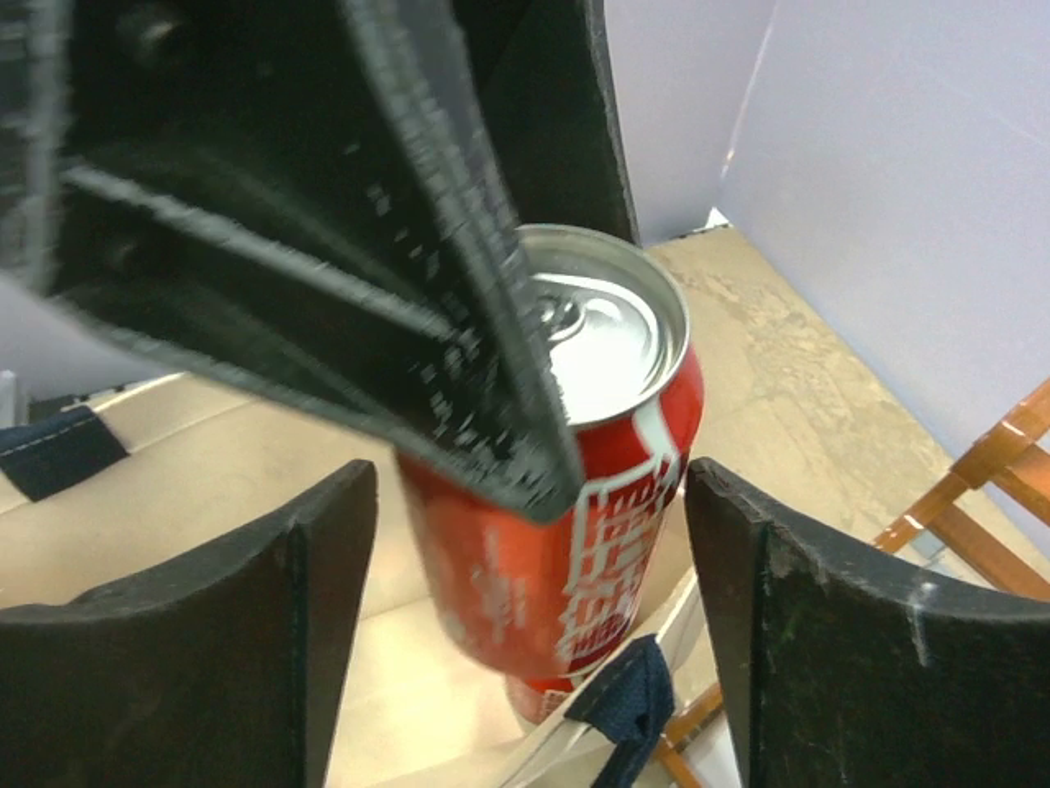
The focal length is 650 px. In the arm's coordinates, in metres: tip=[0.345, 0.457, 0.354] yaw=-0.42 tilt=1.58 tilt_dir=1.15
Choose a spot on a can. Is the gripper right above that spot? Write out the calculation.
Can: at (537, 600)
Where the gripper would land: (531, 470)
Error right in the image ≈ 0.001 m
Error up in the image ≈ -0.030 m
Image right, in the arm's axes = (cos(yaw), sin(yaw)) = (cos(-0.42), sin(-0.42)) = (0.913, -0.408)
Image up, in the arm's axes = (-sin(yaw), cos(yaw)) = (0.408, 0.913)
Move = error right × image right + error up × image up = 0.001 × (0.913, -0.408) + (-0.030) × (0.408, 0.913) = (-0.011, -0.028) m
New position = tip + move = (0.345, 0.457) + (-0.011, -0.028) = (0.334, 0.429) m
Distance to move = √((-0.011)² + (-0.028)²) = 0.030 m
Lined up (within 0.02 m)? 0.030 ≥ 0.02, so no
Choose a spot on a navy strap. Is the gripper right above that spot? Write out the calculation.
Navy strap: at (629, 701)
Where the gripper would land: (531, 470)
Error right in the image ≈ 0.034 m
Error up in the image ≈ -0.030 m
Image right, in the arm's axes = (cos(yaw), sin(yaw)) = (cos(-0.42), sin(-0.42)) = (0.913, -0.408)
Image up, in the arm's axes = (-sin(yaw), cos(yaw)) = (0.408, 0.913)
Move = error right × image right + error up × image up = 0.034 × (0.913, -0.408) + (-0.030) × (0.408, 0.913) = (0.019, -0.041) m
New position = tip + move = (0.345, 0.457) + (0.019, -0.041) = (0.364, 0.416) m
Distance to move = √(0.019² + (-0.041)²) = 0.045 m
Lined up (within 0.02 m)? 0.045 ≥ 0.02, so no
